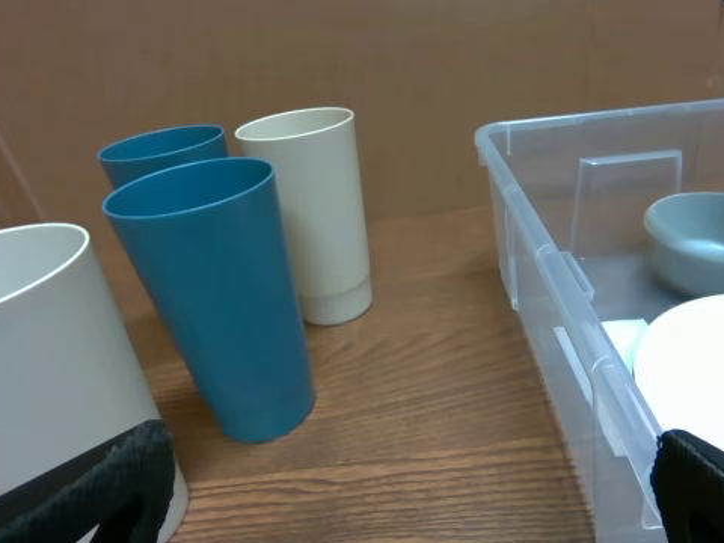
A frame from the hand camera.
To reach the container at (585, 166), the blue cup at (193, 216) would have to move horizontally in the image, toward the right.
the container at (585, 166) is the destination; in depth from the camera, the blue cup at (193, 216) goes farther
